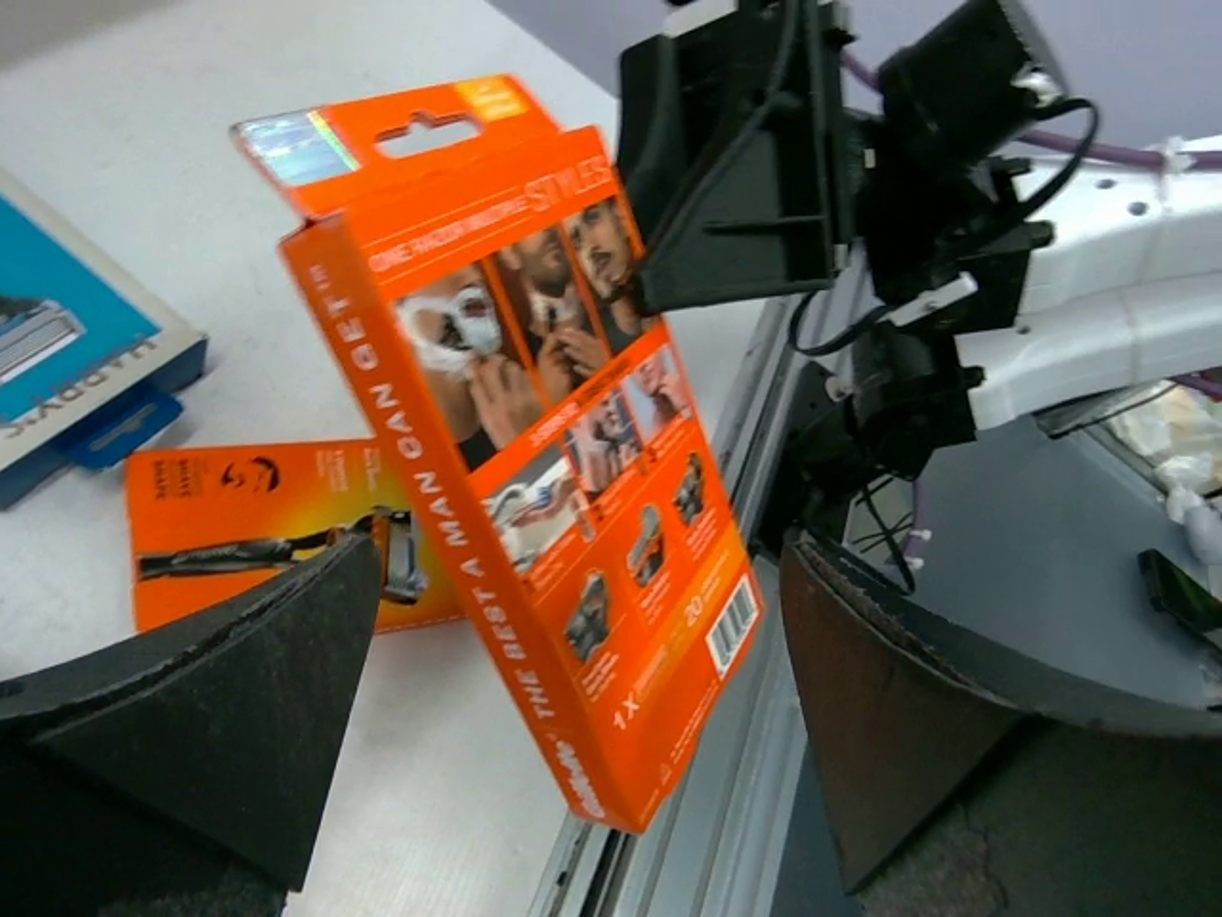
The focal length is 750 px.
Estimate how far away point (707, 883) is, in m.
0.396
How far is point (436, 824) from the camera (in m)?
0.350
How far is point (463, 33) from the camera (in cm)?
62.0
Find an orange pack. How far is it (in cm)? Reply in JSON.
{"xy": [464, 276], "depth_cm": 16.9}
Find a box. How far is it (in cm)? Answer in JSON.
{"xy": [96, 354], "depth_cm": 34.0}
